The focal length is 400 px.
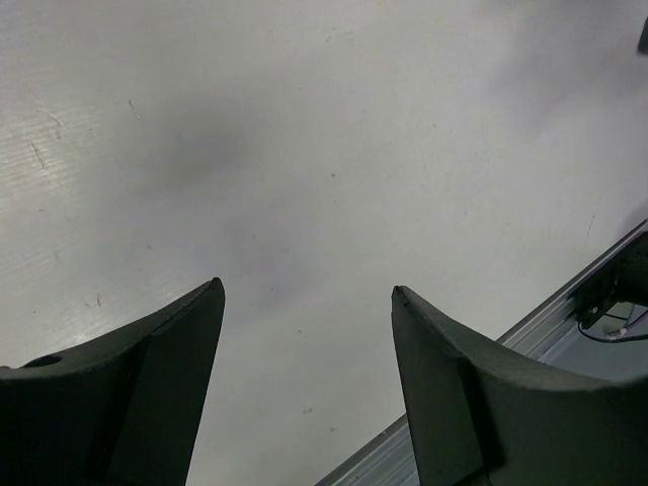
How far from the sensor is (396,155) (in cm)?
37.6

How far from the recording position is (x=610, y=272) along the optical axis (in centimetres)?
58.2

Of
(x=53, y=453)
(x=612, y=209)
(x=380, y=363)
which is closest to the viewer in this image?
(x=53, y=453)

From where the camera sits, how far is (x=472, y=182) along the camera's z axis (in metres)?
0.430

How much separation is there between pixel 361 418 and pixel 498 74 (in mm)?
394

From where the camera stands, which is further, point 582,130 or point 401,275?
point 582,130

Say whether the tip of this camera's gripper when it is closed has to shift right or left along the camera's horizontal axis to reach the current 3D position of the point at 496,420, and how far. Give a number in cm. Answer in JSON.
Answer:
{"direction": "right", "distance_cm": 3.3}

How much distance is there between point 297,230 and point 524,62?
1.070 ft

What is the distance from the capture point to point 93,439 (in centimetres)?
6.8

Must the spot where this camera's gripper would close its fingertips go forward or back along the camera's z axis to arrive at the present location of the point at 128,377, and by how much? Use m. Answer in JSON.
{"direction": "back", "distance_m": 0.070}

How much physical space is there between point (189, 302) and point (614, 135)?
0.637 m

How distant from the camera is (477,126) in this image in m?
0.419

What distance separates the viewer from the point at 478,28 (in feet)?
1.300

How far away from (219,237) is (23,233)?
0.411 feet

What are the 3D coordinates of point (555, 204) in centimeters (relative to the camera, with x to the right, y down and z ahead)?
(30.1, -5.4, 50.7)

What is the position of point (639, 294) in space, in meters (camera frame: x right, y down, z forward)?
(0.454, 0.069, 0.561)

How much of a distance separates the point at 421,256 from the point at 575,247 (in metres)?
0.283

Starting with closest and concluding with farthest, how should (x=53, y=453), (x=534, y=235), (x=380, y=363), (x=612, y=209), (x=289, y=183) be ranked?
(x=53, y=453) < (x=289, y=183) < (x=380, y=363) < (x=534, y=235) < (x=612, y=209)

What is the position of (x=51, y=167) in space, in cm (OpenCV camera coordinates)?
(-17.4, -5.0, 25.1)

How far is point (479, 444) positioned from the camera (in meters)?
0.067

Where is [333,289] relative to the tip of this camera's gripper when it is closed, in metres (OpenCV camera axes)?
(0.016, 0.023, 0.220)

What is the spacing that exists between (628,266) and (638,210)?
0.334 feet

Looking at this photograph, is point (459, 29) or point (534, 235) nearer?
point (459, 29)

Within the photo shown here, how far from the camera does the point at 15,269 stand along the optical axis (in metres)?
0.252

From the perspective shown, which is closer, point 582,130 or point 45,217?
point 45,217

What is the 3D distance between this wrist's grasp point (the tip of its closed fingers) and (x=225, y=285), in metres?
0.186

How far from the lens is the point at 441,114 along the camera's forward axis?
394mm
